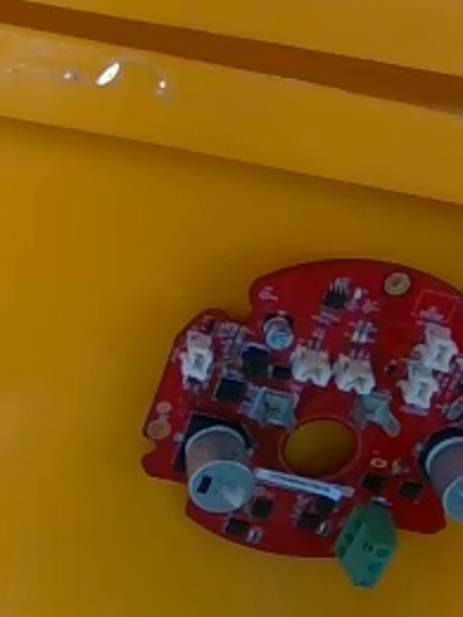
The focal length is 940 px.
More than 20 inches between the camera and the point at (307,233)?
No
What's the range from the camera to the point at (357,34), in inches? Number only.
6.5
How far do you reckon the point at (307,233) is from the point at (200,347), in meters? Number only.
0.040
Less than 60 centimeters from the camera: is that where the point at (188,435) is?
Yes
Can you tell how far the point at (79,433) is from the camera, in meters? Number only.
0.245
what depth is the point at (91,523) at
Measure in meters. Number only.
0.256
